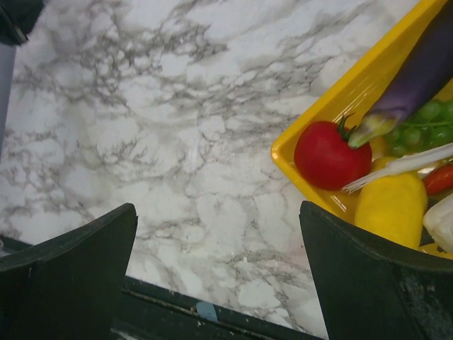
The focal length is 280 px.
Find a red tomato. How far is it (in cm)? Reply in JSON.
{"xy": [326, 162], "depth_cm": 27.9}
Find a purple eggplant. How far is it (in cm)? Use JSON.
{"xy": [425, 72], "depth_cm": 25.7}
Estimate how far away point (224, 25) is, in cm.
42.7
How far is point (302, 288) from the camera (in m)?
0.353
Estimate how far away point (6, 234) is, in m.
0.602
